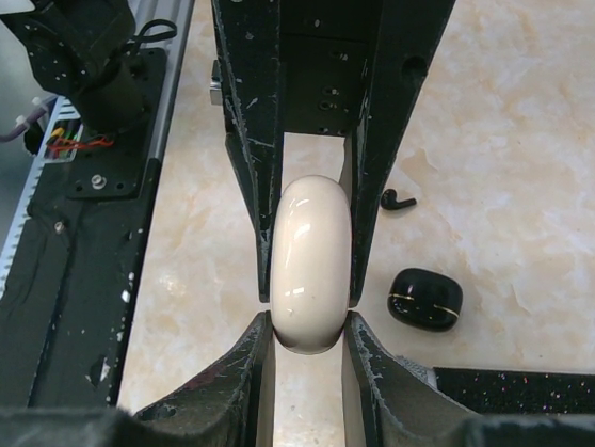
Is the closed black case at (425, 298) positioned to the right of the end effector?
yep
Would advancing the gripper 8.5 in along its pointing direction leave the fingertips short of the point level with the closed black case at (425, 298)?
nope
